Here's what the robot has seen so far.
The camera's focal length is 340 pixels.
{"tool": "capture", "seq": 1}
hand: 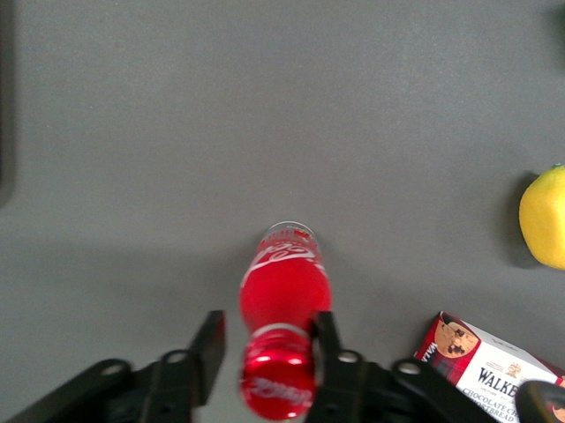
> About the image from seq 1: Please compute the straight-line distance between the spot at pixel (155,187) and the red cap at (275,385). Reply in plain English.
That's roughly 20.8 centimeters.
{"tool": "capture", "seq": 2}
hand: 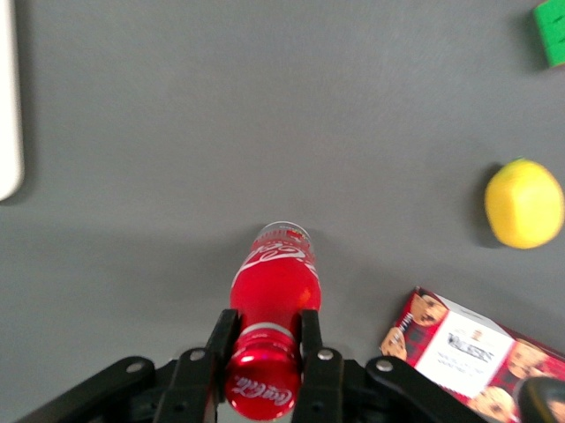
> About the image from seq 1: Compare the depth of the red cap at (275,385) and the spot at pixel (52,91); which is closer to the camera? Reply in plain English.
The red cap at (275,385), I think.
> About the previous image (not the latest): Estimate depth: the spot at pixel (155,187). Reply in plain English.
I'd estimate 28.8 centimeters.
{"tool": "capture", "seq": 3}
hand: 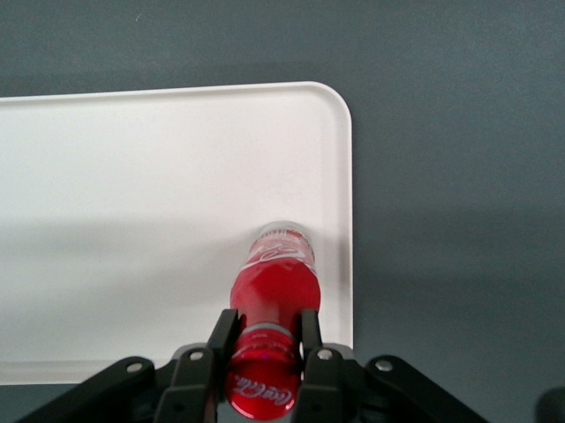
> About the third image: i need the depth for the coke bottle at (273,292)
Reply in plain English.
Roughly 16.2 centimeters.
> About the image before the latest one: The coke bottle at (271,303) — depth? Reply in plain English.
Roughly 15.8 centimeters.
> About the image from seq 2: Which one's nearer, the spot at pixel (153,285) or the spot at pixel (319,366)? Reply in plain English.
The spot at pixel (319,366).
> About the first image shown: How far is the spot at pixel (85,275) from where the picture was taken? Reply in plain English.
Somewhere near 29.8 centimeters.
